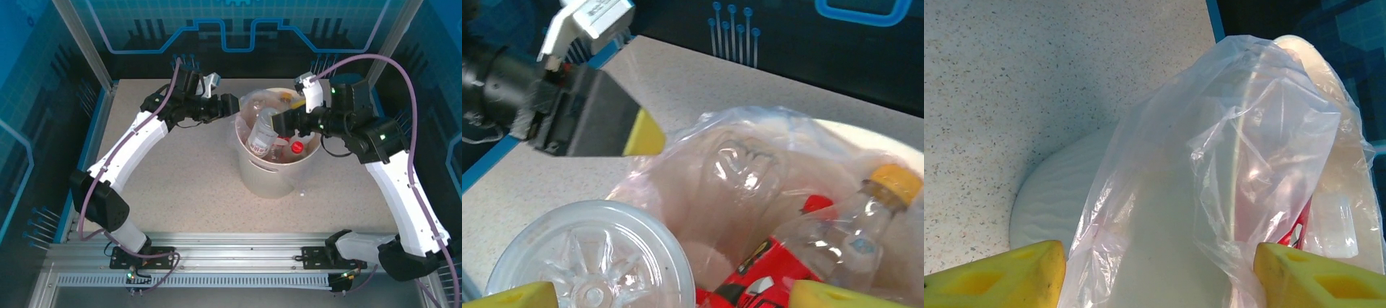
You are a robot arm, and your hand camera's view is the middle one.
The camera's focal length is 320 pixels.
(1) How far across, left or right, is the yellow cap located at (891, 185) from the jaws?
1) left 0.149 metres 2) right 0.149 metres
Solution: 2
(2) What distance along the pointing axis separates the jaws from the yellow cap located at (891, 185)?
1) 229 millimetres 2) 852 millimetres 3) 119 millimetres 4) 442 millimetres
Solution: 3
